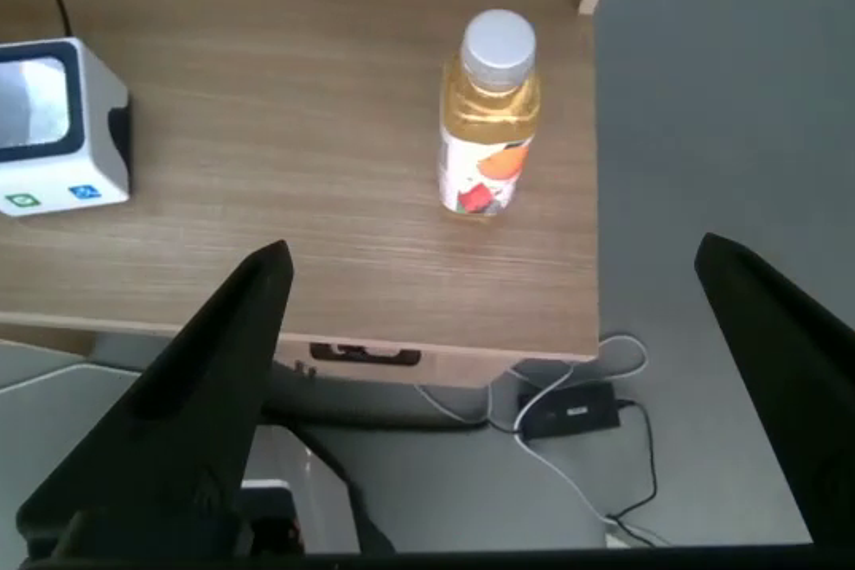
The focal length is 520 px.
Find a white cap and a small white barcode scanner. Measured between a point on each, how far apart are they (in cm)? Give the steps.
White cap: at (499, 46), depth ≈ 26.8 cm
Small white barcode scanner: at (35, 124), depth ≈ 37.5 cm
Difference in the image plane ≈ 32.5 cm
Depth difference = 37.5 − 26.8 = 10.7 cm
Straight-line distance = √(difference in the image plane² + depth difference²) = √(32.5² + 10.7²) = 34.2 cm
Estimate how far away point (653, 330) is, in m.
1.164
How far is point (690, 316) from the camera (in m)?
1.181
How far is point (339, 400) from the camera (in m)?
1.062
